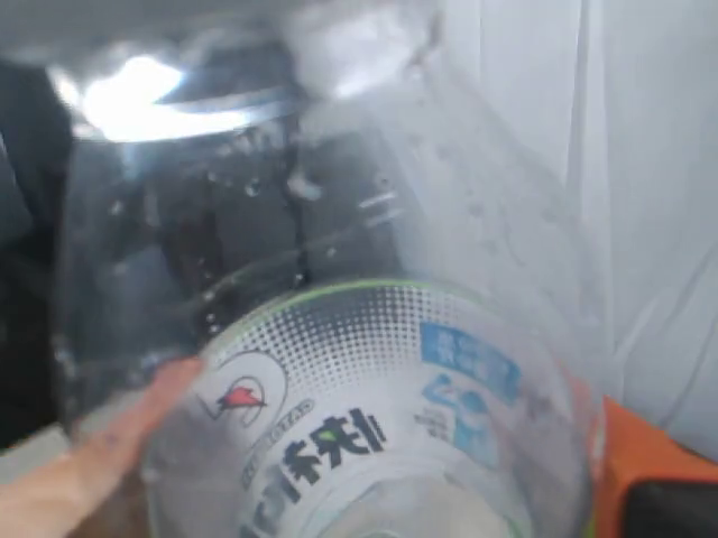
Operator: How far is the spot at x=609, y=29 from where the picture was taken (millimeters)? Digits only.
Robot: 532
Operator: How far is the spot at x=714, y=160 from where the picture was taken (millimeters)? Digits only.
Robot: 506
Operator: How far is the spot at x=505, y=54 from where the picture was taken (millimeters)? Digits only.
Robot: 613
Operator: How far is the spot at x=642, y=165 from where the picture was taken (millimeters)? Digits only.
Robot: 549
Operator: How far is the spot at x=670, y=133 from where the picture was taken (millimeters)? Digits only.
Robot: 524
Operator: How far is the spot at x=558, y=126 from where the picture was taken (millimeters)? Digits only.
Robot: 595
